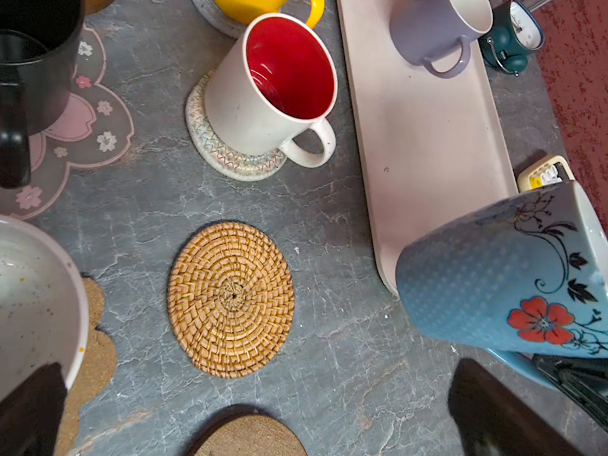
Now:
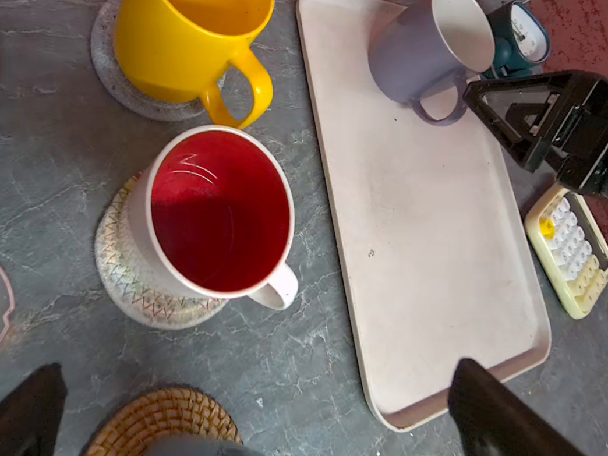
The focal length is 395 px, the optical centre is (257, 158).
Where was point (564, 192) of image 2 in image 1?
[553, 161]
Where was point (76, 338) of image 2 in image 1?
[170, 167]
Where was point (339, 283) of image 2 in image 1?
[360, 185]
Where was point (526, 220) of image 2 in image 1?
[518, 175]
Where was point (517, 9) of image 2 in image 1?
[515, 5]
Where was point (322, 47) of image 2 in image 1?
[353, 11]
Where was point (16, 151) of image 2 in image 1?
[136, 36]
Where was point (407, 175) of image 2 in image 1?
[417, 119]
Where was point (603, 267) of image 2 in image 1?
hidden
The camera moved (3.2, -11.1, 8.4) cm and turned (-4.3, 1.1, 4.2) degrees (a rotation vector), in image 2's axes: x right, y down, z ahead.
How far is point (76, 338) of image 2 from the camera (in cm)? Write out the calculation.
Match in image 1: (170, 167)
Lens distortion: small, but non-square pixels can throw off triangulation
Depth: about 23.3 cm
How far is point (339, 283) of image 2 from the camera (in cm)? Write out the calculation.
Match in image 1: (360, 185)
Lens distortion: small, but non-square pixels can throw off triangulation
Depth: about 33.2 cm
